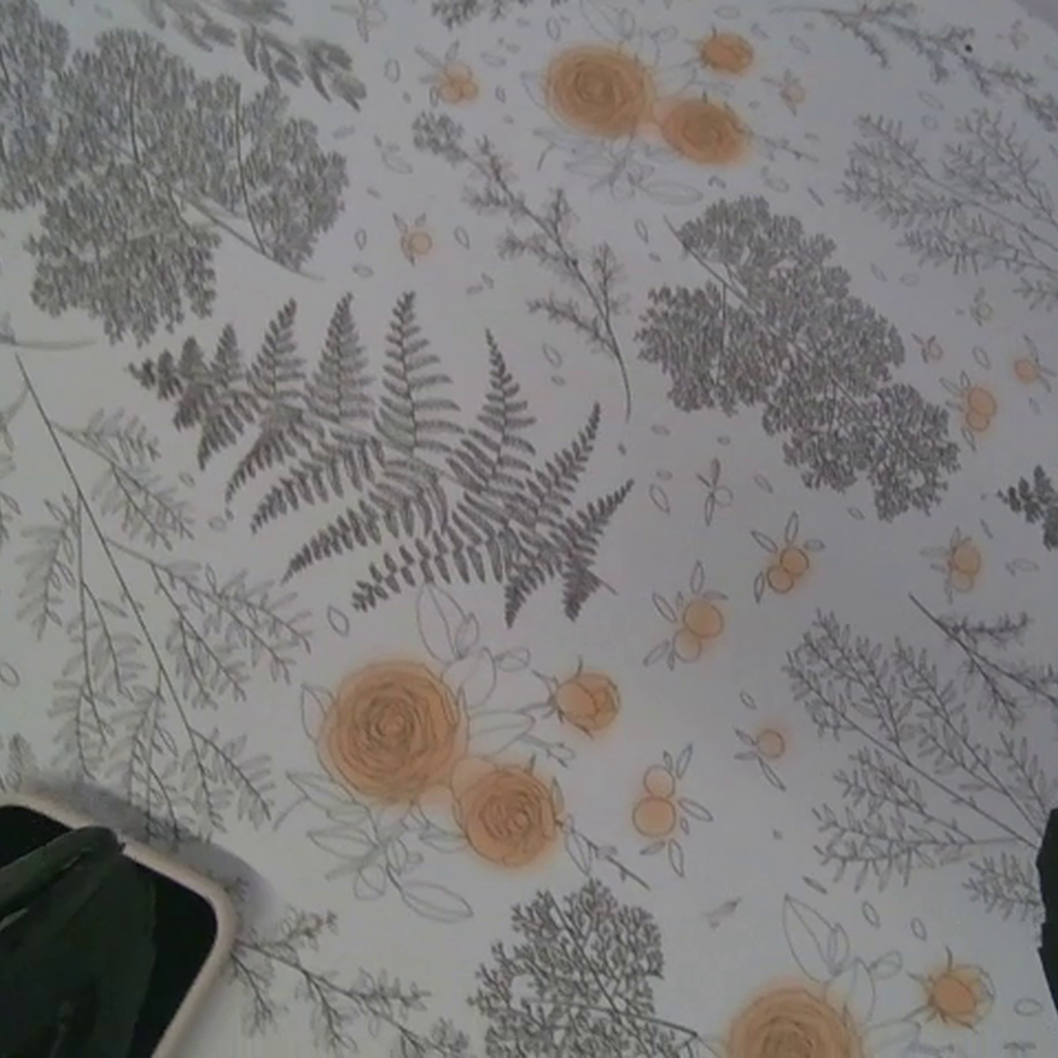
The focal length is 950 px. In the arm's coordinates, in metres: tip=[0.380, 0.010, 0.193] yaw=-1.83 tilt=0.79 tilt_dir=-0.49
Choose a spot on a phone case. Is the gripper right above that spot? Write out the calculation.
Phone case: at (201, 887)
Spot straight below the gripper: (467, 858)
Error right in the image ≈ -0.069 m
Error up in the image ≈ -0.008 m
Image right, in the arm's axes = (cos(yaw), sin(yaw)) = (cos(-1.83), sin(-1.83)) = (-0.256, -0.967)
Image up, in the arm's axes = (-sin(yaw), cos(yaw)) = (0.967, -0.256)
Move = error right · image right + error up · image up = -0.069 · (-0.256, -0.967) + (-0.008) · (0.967, -0.256) = (0.010, 0.069) m
Target = tip + move = (0.380, 0.010) + (0.010, 0.069) = (0.390, 0.079) m
Distance to move = √(0.010² + 0.069²) = 0.070 m
Lined up (within 0.02 m)? 0.070 ≥ 0.02, so no
